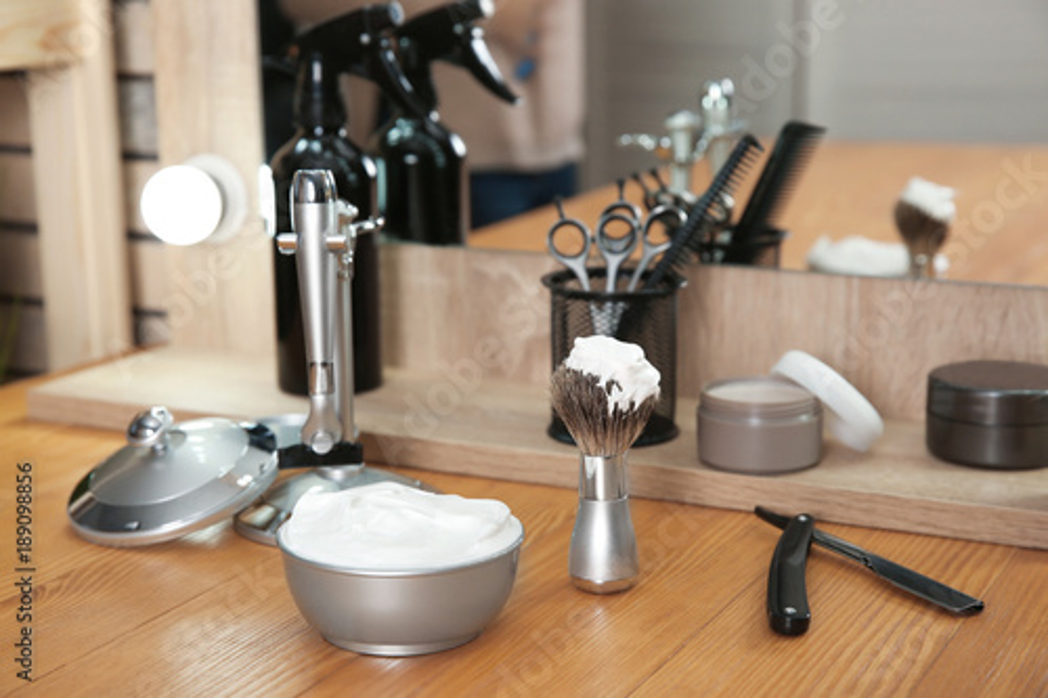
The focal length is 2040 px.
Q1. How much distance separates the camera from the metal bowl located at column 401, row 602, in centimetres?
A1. 84.7 centimetres

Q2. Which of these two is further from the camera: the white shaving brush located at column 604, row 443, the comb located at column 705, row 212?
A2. The comb

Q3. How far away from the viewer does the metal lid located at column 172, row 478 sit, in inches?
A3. 39.0 inches

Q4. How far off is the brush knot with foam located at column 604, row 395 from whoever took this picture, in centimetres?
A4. 89.3 centimetres

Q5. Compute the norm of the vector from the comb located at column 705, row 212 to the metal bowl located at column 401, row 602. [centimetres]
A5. 33.0 centimetres

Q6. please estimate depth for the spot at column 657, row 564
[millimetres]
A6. 967 millimetres

